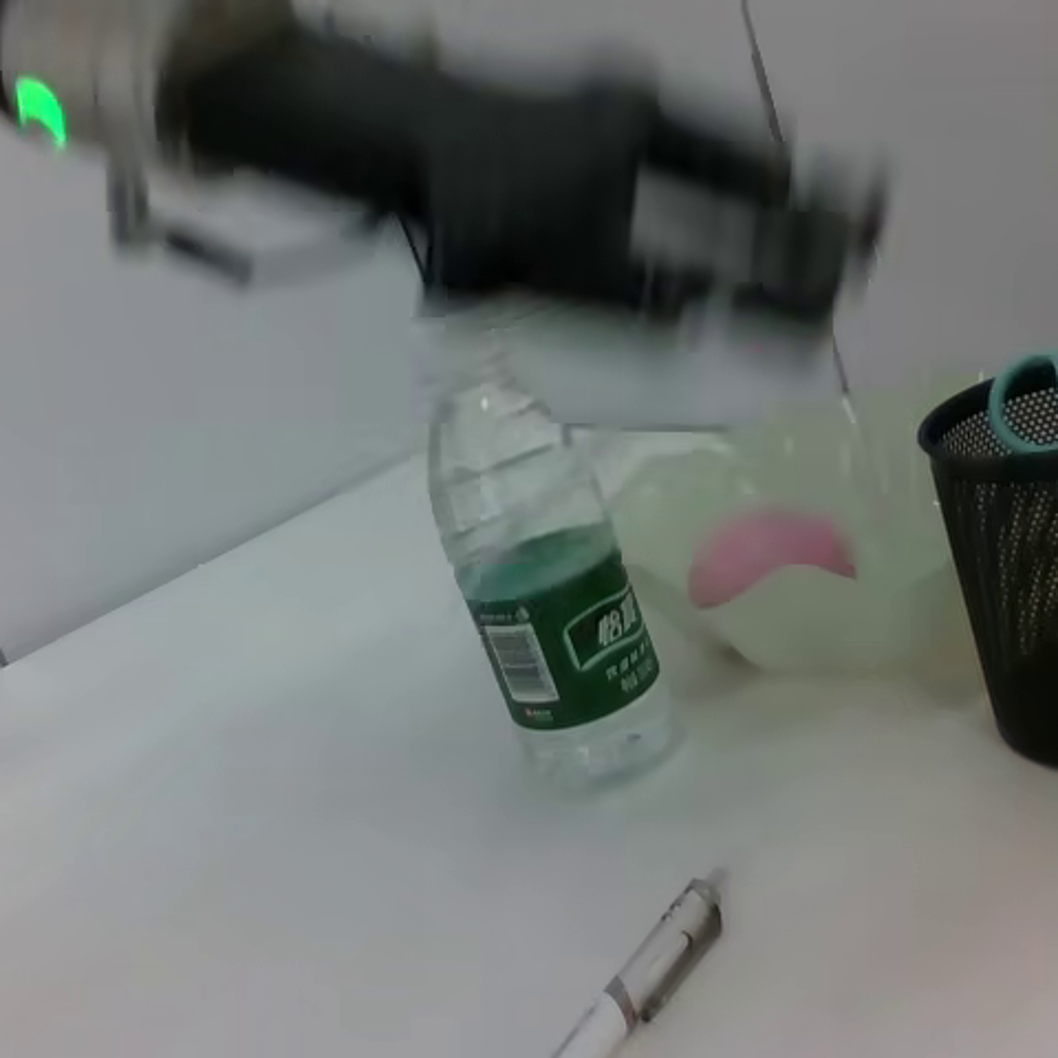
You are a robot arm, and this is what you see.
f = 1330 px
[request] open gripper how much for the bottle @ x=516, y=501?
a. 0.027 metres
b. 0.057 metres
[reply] b.
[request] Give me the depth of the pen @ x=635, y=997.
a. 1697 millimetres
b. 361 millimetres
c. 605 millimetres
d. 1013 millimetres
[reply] b.
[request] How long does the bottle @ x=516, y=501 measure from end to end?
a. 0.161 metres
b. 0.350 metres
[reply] a.
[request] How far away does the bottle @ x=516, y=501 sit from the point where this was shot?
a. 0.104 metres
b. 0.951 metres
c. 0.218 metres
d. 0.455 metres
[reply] d.
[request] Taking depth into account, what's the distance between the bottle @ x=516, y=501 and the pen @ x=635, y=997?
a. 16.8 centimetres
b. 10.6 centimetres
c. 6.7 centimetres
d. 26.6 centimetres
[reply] a.
